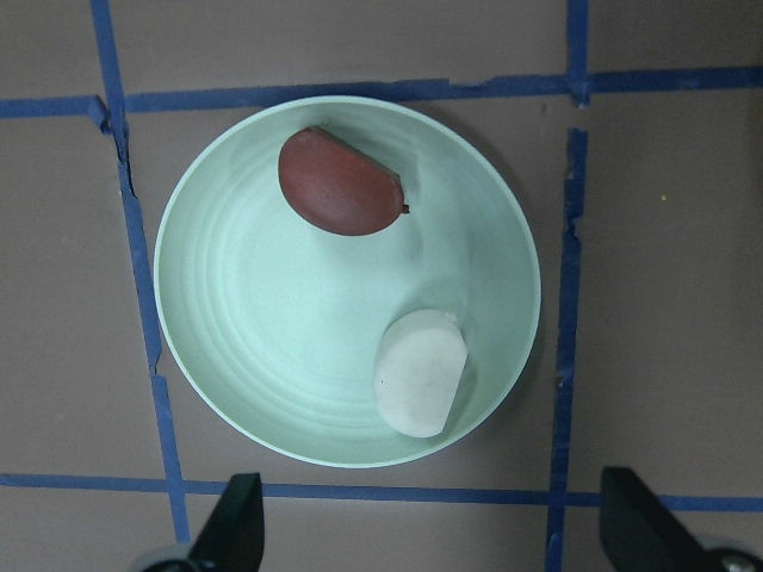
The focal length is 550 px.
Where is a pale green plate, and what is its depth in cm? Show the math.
Location: (279, 306)
Endpoints: (155, 281), (539, 281)
Span in pixels = 539 - 155 = 384 px
True span ≈ 19.8 cm
Distance from the camera = focal length · true span / span in pixels = 550 · 19.8 / 384 = 28.4 cm
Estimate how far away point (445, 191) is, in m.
0.286
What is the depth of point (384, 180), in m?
0.255
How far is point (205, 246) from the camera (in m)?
0.301
